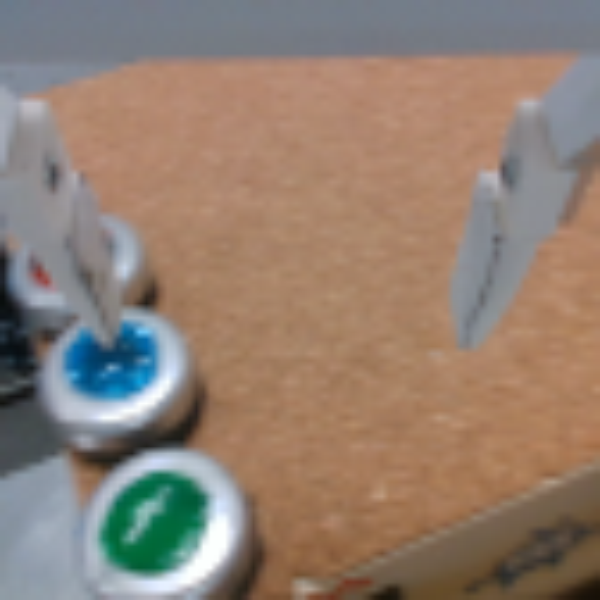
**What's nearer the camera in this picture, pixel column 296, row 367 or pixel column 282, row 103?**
pixel column 296, row 367

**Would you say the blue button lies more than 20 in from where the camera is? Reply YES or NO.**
NO

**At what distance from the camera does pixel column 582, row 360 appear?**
about 14.2 in

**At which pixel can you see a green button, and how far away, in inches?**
column 160, row 525, 11.3 in

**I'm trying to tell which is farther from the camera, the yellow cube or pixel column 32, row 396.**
not found

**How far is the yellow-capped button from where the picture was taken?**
not in frame

